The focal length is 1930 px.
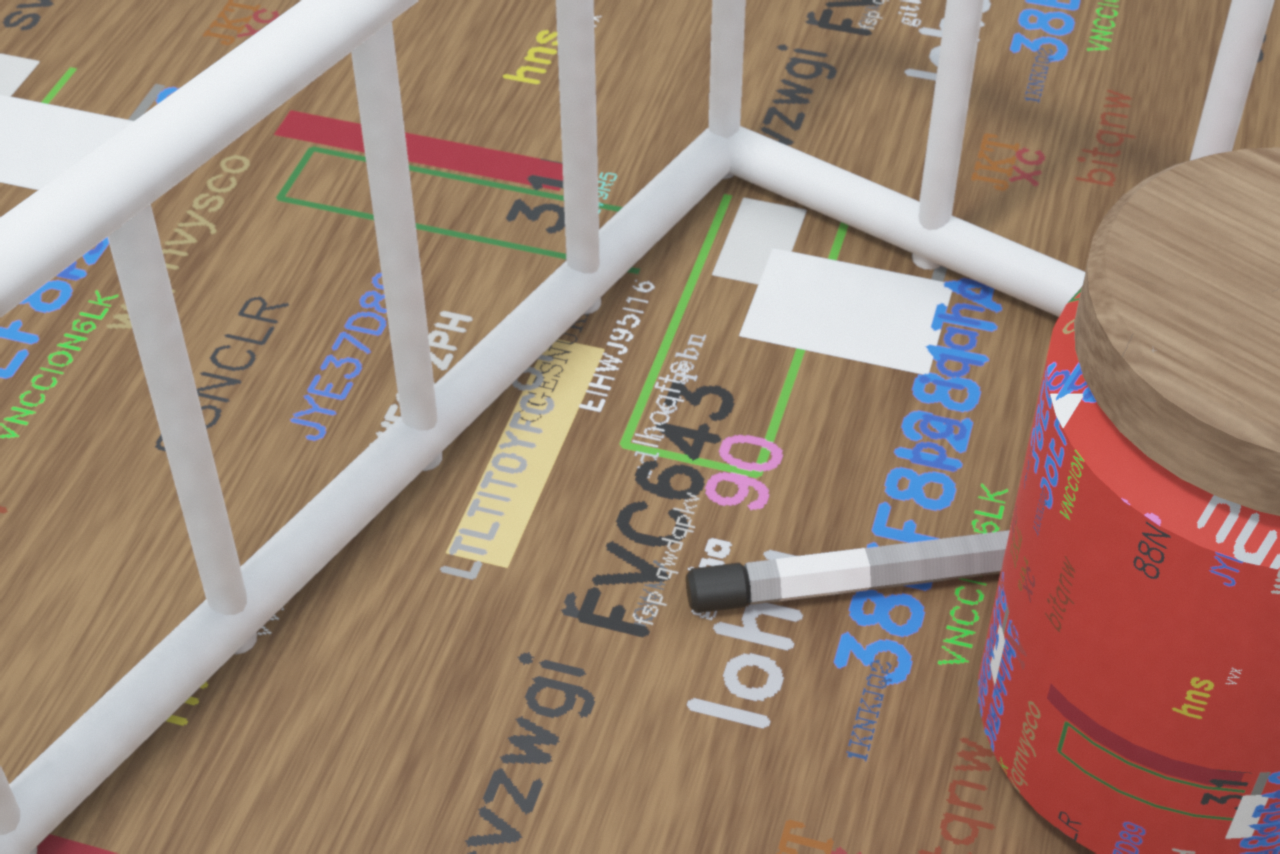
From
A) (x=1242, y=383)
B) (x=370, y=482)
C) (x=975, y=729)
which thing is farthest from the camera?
(x=370, y=482)

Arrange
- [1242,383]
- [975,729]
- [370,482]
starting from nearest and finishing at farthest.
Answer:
[1242,383] → [975,729] → [370,482]

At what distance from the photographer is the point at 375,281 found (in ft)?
1.323

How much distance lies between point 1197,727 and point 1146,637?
18 millimetres

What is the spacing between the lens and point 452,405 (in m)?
0.364

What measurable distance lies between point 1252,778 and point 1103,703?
0.078ft

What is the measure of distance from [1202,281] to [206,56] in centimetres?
27.8

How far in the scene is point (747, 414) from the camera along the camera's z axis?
37.7 cm

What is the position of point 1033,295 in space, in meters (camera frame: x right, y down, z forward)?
(0.079, -0.026, 0.389)

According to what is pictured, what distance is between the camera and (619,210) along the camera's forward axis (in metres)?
0.418

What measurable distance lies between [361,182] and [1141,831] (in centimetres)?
22.2

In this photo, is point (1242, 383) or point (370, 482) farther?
point (370, 482)

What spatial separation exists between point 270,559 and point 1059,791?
5.48 inches

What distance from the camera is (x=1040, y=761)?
0.302 m

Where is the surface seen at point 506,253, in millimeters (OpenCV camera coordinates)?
(-28, -37, 409)

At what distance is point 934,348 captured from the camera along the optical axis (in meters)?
0.389

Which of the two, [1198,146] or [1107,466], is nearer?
[1107,466]

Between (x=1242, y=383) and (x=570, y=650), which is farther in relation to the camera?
(x=570, y=650)

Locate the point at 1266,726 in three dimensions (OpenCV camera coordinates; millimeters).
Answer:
(87, 42, 270)

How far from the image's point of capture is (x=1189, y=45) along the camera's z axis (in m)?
0.458

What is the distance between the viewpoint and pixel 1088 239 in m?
0.411

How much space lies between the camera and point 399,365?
347 millimetres

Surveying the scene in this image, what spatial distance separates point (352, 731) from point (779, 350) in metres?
0.119
